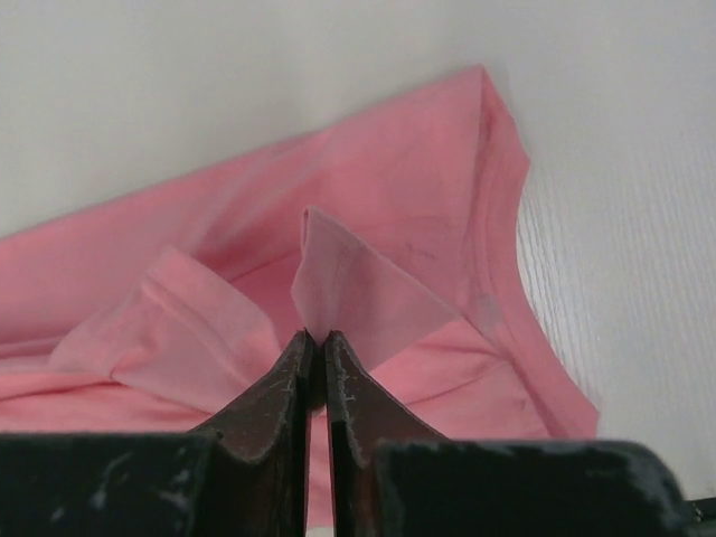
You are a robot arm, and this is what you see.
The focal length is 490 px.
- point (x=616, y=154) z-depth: 0.246 meters
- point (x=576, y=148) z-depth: 0.248 meters
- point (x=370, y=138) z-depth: 0.255 meters
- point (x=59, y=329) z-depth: 0.278 meters
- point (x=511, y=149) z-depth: 0.250 meters
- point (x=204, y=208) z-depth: 0.266 meters
